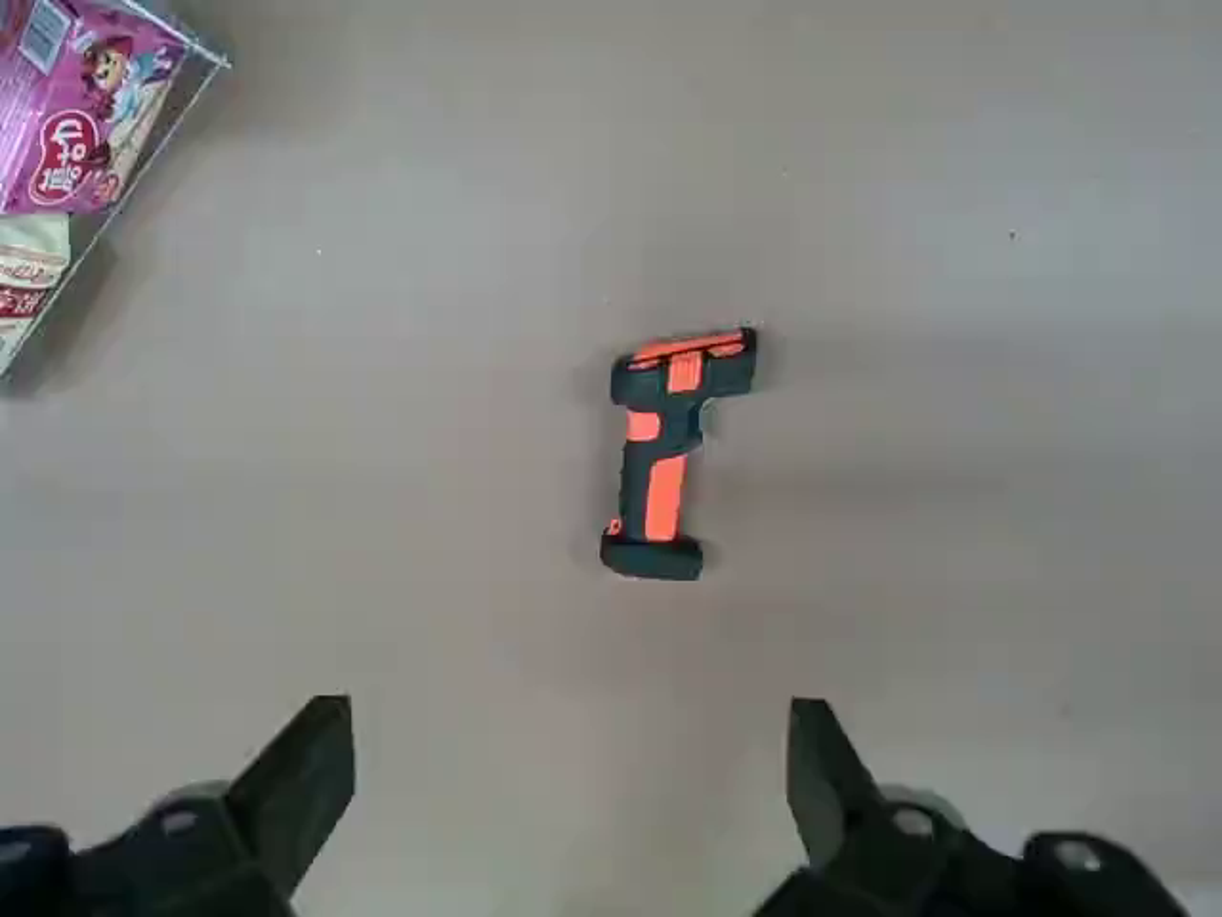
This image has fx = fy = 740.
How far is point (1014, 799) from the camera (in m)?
0.648
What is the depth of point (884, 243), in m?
0.540
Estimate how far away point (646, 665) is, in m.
0.622
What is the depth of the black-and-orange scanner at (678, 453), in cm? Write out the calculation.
Actual size ≈ 18.5 cm
Edge pixels: (671, 580), (685, 336)
Size in pixels = √((685 - 671)² + (580 - 336)²) = 244 px
Distance from the camera = focal length × actual size / size in pixels = 740 × 18.5 / 244 = 56.1 cm
